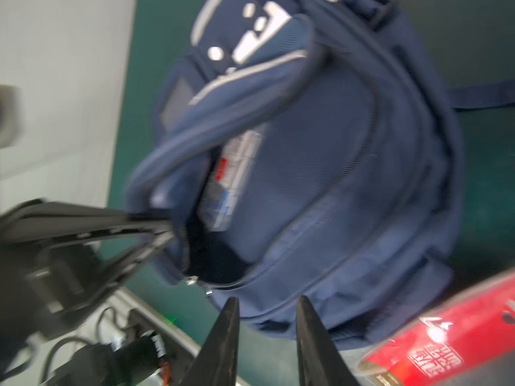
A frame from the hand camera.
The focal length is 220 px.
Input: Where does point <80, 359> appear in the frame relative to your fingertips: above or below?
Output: below
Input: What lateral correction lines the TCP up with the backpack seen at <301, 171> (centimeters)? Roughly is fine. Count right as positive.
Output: 4
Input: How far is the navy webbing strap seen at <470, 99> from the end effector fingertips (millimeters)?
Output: 276
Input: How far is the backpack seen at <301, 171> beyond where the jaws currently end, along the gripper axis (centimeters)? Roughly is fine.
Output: 12
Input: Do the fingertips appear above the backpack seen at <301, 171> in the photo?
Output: no
